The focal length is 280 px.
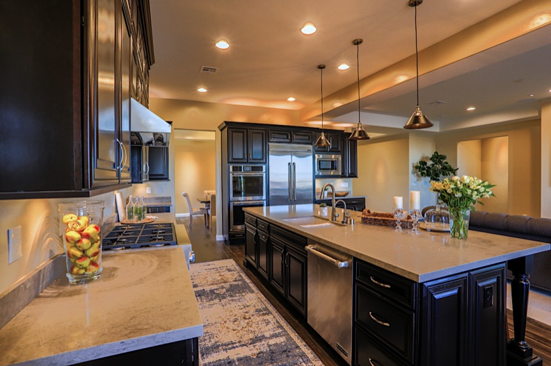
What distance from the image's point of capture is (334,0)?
100 inches

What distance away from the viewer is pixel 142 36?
255 cm

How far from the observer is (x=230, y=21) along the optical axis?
9.45 ft

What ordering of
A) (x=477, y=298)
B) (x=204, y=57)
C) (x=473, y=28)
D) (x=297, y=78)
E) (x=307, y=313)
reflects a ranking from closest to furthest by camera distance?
(x=477, y=298)
(x=307, y=313)
(x=473, y=28)
(x=204, y=57)
(x=297, y=78)

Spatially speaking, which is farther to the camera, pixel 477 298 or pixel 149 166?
pixel 149 166

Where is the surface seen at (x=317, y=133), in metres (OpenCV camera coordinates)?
(0.93, -1.09, 6.29)

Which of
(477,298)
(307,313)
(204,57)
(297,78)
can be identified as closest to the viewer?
(477,298)

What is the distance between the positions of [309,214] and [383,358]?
1.95m

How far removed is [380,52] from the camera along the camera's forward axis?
141 inches

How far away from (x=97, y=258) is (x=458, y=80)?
5227 mm

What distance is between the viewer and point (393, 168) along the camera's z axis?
29.0 ft

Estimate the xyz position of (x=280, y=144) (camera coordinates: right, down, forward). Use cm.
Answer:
(9, -79, 591)

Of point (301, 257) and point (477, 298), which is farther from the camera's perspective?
point (301, 257)

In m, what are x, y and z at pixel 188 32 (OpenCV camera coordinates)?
(-0.94, -1.64, 3.11)

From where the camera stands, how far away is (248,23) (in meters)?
2.92

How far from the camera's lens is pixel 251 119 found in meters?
6.42

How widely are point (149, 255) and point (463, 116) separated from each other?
26.8ft

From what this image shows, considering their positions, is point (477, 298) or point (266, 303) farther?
point (266, 303)

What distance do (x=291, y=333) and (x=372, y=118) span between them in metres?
5.78

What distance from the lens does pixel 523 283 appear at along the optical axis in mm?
1911

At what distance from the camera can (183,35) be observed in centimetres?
315

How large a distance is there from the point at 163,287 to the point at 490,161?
1049 cm

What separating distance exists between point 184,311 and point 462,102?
6688 mm
